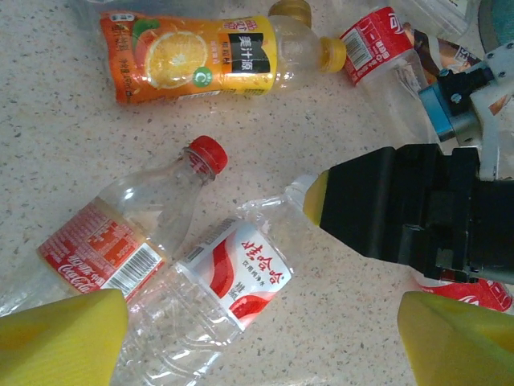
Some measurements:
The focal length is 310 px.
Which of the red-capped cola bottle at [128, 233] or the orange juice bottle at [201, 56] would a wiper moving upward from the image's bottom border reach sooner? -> the red-capped cola bottle
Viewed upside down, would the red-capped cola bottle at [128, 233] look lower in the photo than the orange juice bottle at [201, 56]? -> no
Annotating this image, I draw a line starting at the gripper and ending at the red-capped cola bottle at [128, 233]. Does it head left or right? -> left
